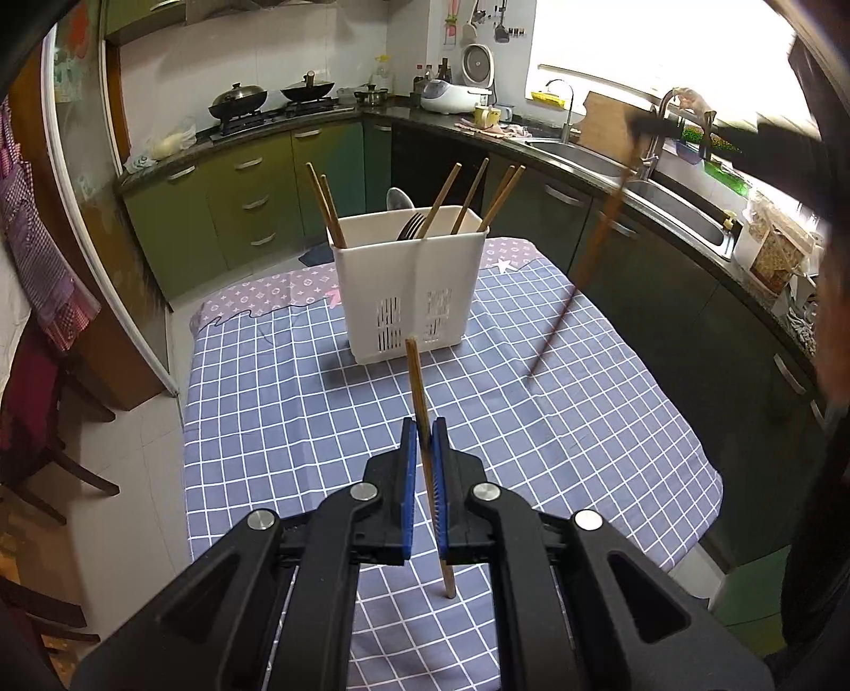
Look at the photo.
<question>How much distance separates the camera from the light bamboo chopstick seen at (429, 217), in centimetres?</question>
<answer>26.6 cm.</answer>
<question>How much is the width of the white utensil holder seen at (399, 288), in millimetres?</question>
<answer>137 mm.</answer>
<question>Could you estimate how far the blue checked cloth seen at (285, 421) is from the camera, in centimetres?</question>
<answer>32.3 cm.</answer>
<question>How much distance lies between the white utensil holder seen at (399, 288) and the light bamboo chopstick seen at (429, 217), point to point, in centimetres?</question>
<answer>7.4 cm.</answer>
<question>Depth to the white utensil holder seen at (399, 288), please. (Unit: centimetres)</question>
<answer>30.6 cm.</answer>
